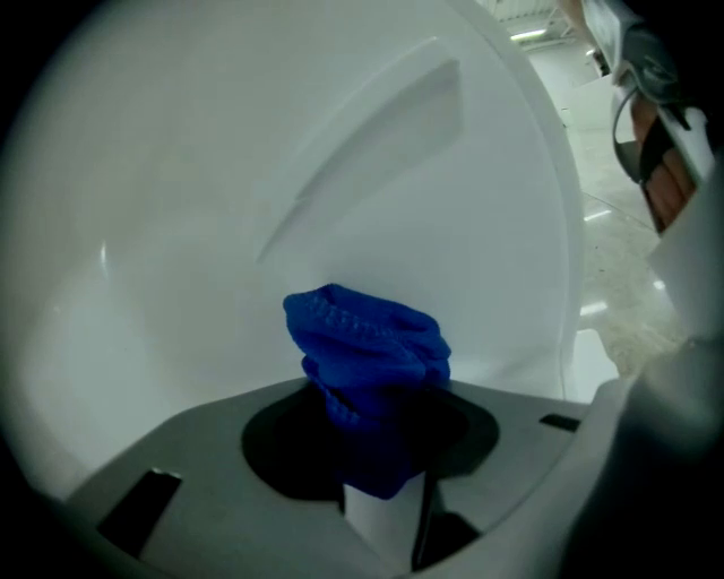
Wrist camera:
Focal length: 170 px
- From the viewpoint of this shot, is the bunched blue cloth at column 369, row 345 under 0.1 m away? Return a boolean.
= True
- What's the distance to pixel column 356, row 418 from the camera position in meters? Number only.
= 0.068
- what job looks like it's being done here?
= handling a piece of fabric
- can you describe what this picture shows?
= a wrist or gripper camera view of a crumpled blue cloth in front of a curved, glossy white surface, with a bright room and shiny floor off to the right.
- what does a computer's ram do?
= holds data that's in use for quick access
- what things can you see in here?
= a blue cloth, a smooth white curved surface, grey and black gripper parts, a shiny floor and ceiling lights.
